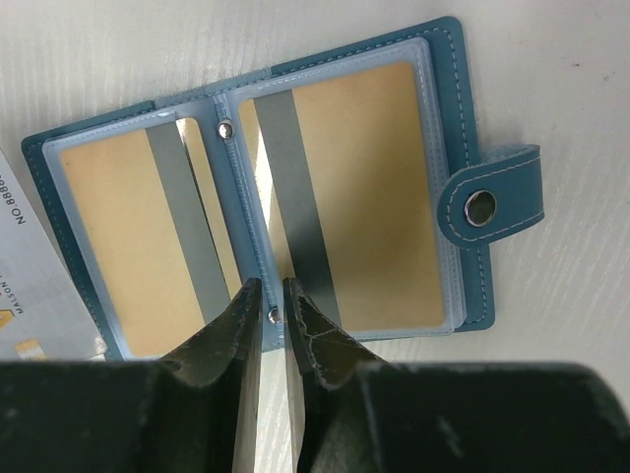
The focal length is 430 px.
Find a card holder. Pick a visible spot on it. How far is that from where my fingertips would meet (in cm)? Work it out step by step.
Where the fingertips would meet: pixel (270, 286), depth ≈ 15.0 cm
Card holder: pixel (343, 192), depth ≈ 13.6 cm
Ahead = object depth − fingertip depth = 13.6 − 15.0 = -1.4 cm
Right of the fingertips ≈ 2.3 cm
Down from the fingertips ≈ -3.1 cm
Total distance = √(ahead² + right² + down²) = √((-1.4)² + 2.3² + (-3.1)²) = 4.1 cm
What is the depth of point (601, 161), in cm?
12.8
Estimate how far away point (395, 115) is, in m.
0.125
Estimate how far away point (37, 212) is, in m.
0.179
